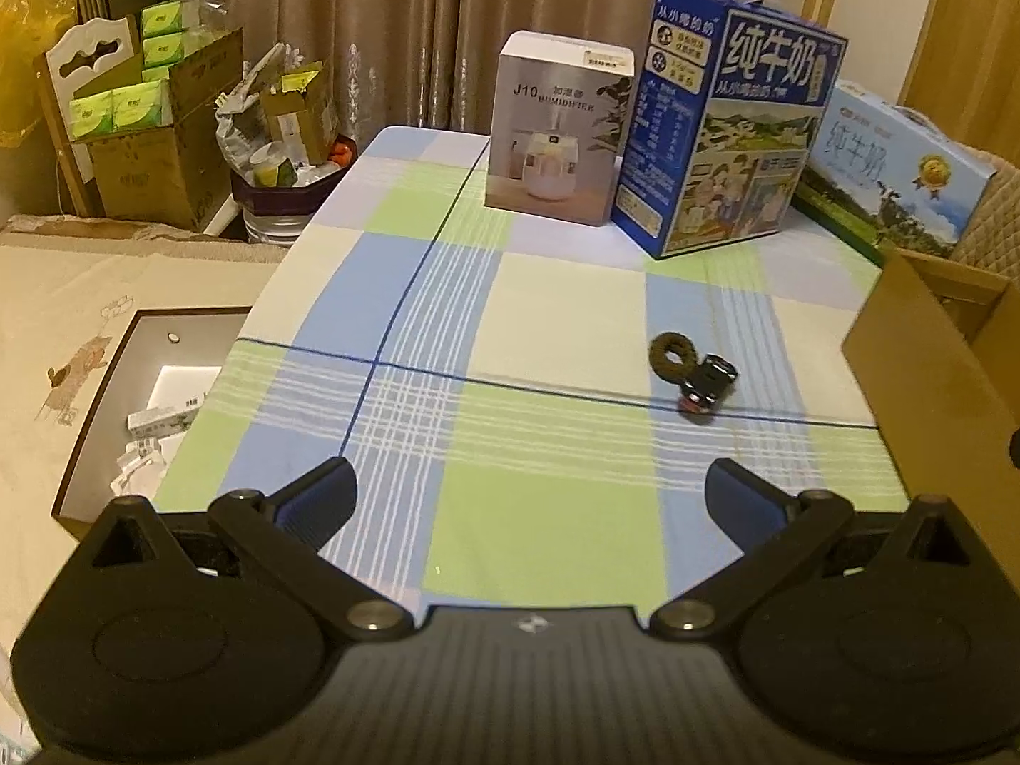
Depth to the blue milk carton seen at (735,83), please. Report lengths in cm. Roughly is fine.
43 cm
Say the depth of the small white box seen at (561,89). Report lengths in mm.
483 mm
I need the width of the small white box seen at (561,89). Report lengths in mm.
133 mm
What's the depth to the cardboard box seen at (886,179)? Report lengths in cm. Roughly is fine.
57 cm
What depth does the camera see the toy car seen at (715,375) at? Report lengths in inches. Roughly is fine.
16 in
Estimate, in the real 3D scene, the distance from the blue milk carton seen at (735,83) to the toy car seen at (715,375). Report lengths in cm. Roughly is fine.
27 cm
